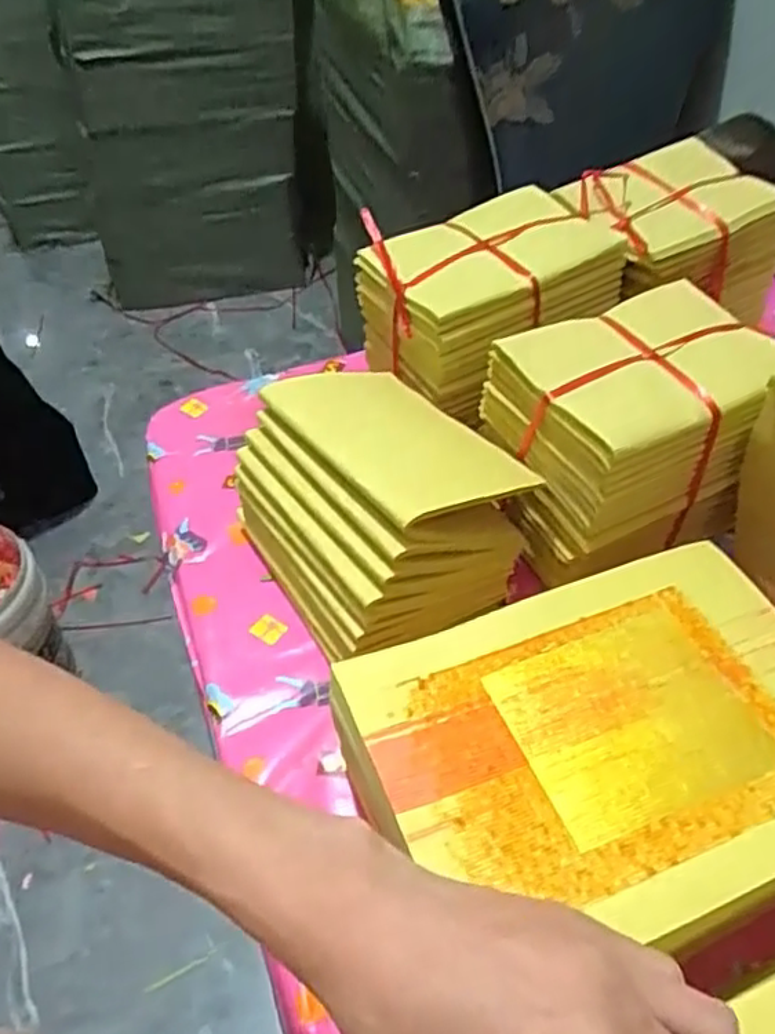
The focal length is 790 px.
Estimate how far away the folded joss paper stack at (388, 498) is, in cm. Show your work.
Opposite edges: (237, 483), (541, 483)
True size ≈ 19.8 cm
Apparent size = 541 - 237 = 304 px
Depth = focal length × true size / apparent size = 790 × 19.8 / 304 = 51.5 cm
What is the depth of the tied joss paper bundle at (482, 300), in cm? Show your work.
Opposite edges: (374, 370), (565, 206)
True size ≈ 19.2 cm
Apparent size = √((565 - 374)² + (370 - 206)²) = 252 px
Depth = focal length × true size / apparent size = 790 × 19.2 / 252 = 60.2 cm
